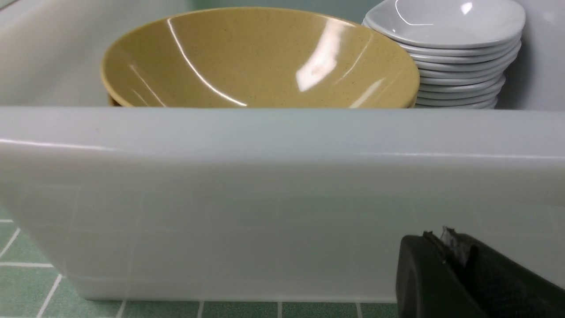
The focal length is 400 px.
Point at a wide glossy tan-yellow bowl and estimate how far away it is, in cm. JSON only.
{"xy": [252, 58], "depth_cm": 37.1}
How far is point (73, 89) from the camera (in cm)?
27.6
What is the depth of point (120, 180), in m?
0.139
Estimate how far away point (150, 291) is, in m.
0.229
